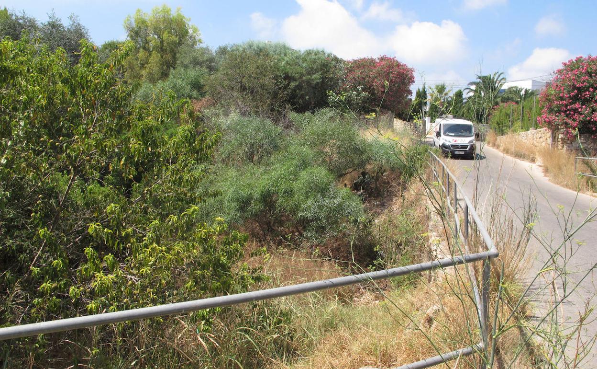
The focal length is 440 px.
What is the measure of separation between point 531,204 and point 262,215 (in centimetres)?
727

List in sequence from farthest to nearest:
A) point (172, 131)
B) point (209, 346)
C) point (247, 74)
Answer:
point (247, 74) → point (172, 131) → point (209, 346)

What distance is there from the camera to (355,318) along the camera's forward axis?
430 cm

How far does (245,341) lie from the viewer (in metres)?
4.25

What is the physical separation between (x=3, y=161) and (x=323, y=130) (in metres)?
9.87

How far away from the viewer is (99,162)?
16.8ft

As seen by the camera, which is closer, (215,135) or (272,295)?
(272,295)

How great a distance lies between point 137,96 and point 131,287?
49.2ft

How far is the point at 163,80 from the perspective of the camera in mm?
28422

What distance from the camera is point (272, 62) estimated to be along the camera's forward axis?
19578mm

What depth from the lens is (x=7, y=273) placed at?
13.6 feet

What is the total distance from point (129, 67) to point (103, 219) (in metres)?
32.0

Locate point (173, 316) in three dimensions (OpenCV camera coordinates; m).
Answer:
(-1.27, 1.33, 4.46)

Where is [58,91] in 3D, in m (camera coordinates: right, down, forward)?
(-2.80, -1.08, 5.15)

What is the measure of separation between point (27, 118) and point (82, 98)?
661 mm

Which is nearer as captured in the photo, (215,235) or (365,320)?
(365,320)

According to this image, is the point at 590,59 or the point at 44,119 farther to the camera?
the point at 590,59

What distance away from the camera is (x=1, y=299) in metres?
4.18

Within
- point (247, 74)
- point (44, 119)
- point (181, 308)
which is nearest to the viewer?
point (181, 308)

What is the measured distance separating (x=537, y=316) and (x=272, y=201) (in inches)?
284

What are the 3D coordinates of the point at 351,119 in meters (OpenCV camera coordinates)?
(0.45, -0.56, 3.76)

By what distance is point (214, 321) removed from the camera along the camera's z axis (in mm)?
4500

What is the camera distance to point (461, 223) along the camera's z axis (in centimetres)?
503
